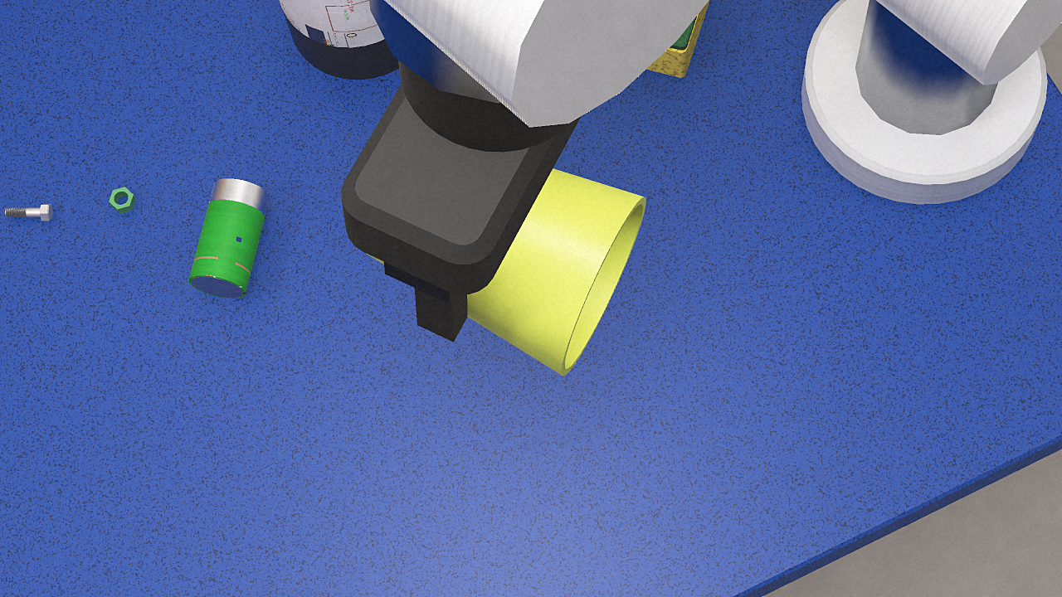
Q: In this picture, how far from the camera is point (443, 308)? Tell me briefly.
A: 72.2 cm or so.
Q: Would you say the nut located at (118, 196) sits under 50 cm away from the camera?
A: No
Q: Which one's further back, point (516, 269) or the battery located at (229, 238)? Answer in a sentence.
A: The battery located at (229, 238) lies farther out.
